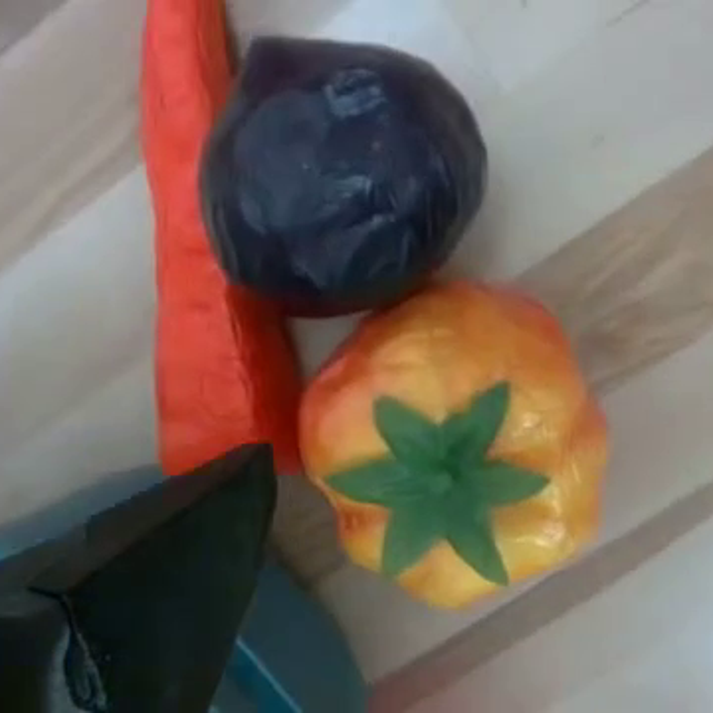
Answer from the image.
Taking error as where the robot ended minus where it should be, in image x increasing rightward: if it should be at the orange round toy fruit seen at column 454, row 436 but ended at the red pepper seen at column 230, row 385, is the error negative or positive?
A: negative
B: positive
-> A
Which direction, left or right, must x grow across the image so that the red pepper seen at column 230, row 385 gets a larger x than the orange round toy fruit seen at column 454, row 436?
A: right
B: left
-> B
